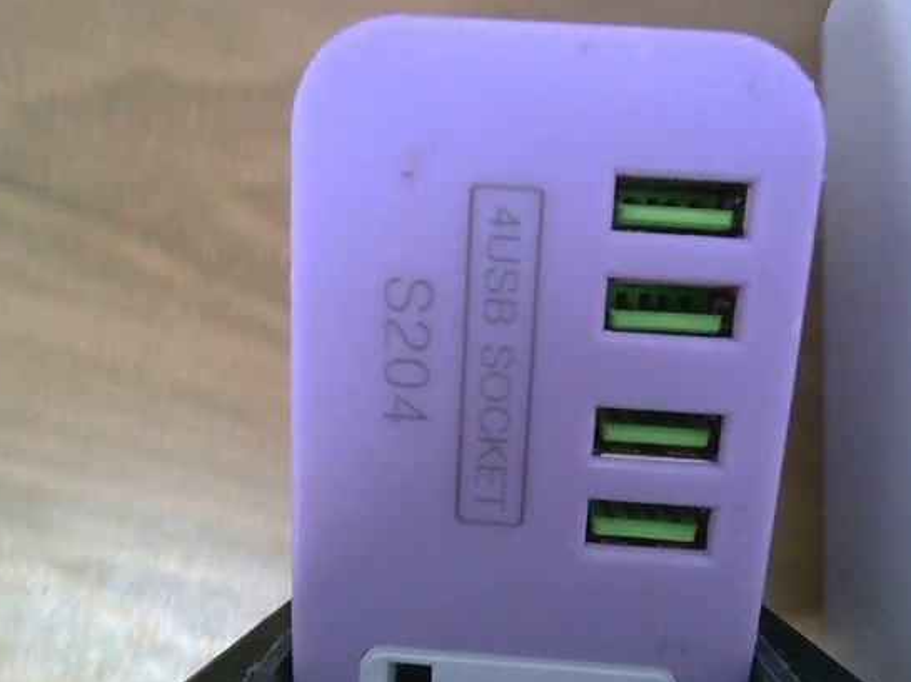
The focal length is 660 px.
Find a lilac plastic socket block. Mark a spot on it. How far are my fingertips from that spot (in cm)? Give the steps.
Where the fingertips would meet: at (513, 622), depth ≈ 9.6 cm
Lilac plastic socket block: at (464, 149), depth ≈ 5.7 cm
Forward = object depth - fingertip depth = 5.7 - 9.6 = -3.9 cm
Right of the fingertips ≈ -0.4 cm
Down from the fingertips ≈ -5.5 cm
Straight-line distance = sqrt(forward^2 + right^2 + down^2) = sqrt((-3.9)^2 + (-0.4)^2 + (-5.5)^2) = 6.8 cm
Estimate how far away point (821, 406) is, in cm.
9.4
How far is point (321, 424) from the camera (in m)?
0.063
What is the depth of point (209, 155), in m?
0.089
